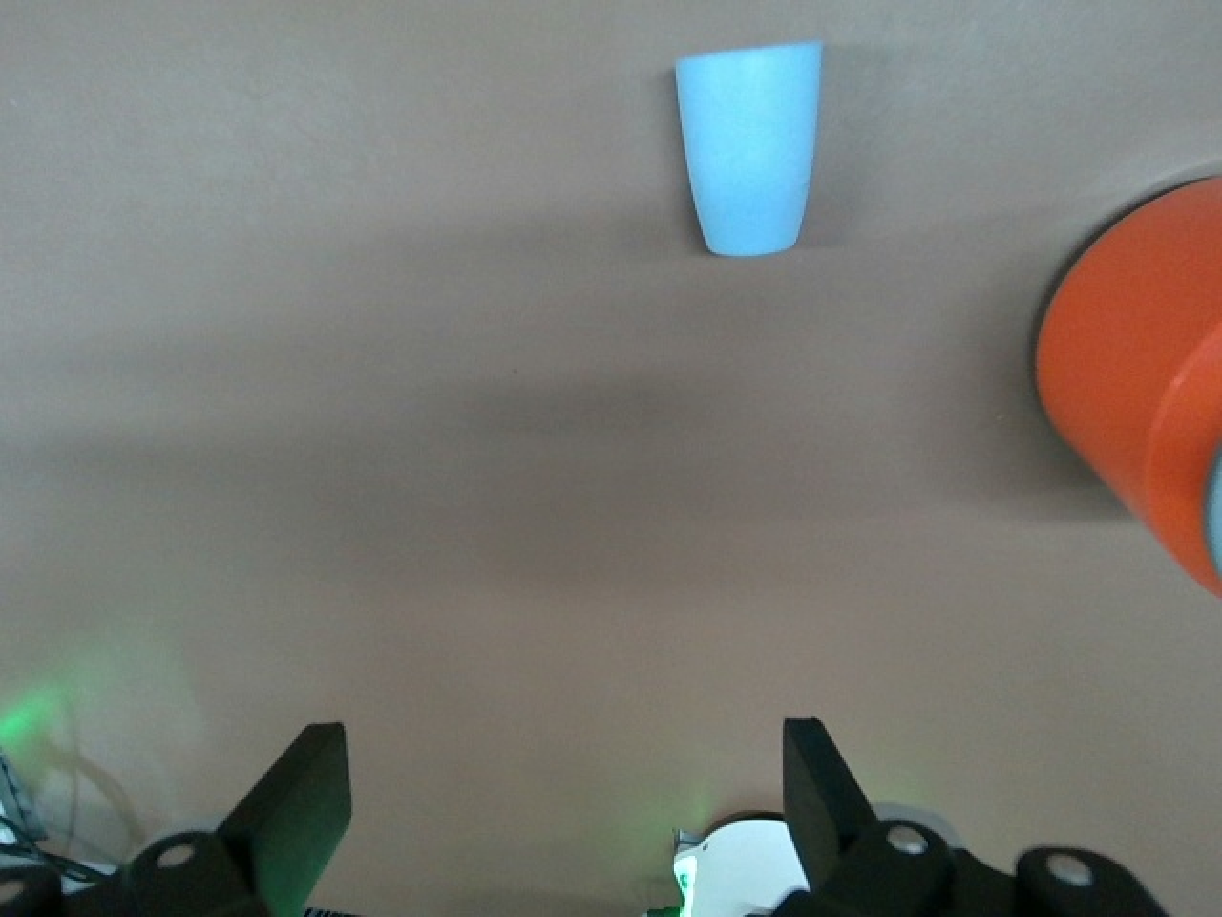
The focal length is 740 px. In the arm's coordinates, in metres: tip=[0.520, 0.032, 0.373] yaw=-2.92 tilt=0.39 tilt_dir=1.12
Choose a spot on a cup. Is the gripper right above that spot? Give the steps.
Cup: pixel (749, 100)
Spot straight below the gripper: (732, 328)
Error right in the image ≈ 0.008 m
Error up in the image ≈ 0.135 m
Image right, in the arm's axes = (cos(yaw), sin(yaw)) = (cos(-2.92), sin(-2.92)) = (-0.976, -0.220)
Image up, in the arm's axes = (-sin(yaw), cos(yaw)) = (0.220, -0.976)
Move = error right × image right + error up × image up = 0.008 × (-0.976, -0.220) + 0.135 × (0.220, -0.976) = (0.022, -0.134) m
New position = tip + move = (0.520, 0.032) + (0.022, -0.134) = (0.542, -0.102) m
Length of the move = √(0.022² + (-0.134)²) = 0.136 m
Lined up (within 0.02 m)? 0.136 ≥ 0.02, so no
